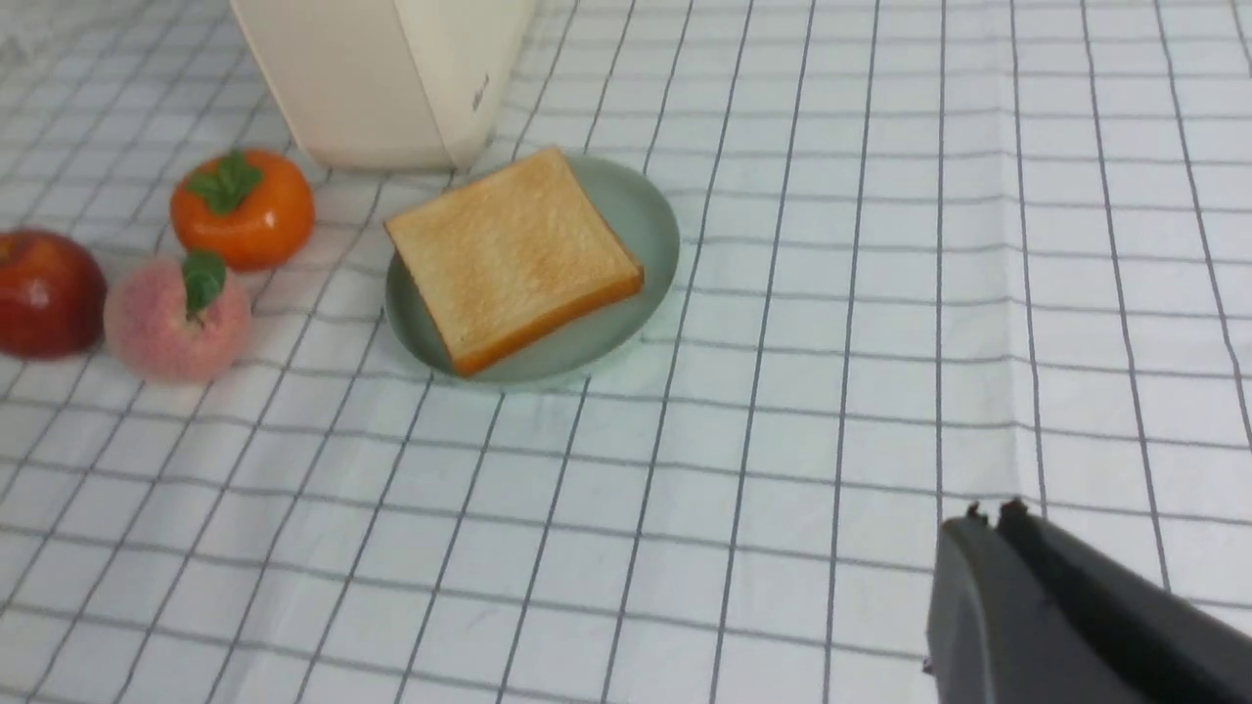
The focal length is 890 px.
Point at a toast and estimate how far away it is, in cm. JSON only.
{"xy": [519, 262], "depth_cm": 51.5}
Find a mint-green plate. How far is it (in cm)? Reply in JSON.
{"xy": [558, 360], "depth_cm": 51.2}
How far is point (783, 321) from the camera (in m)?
0.510
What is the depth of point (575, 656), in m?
0.413
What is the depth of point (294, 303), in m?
0.582
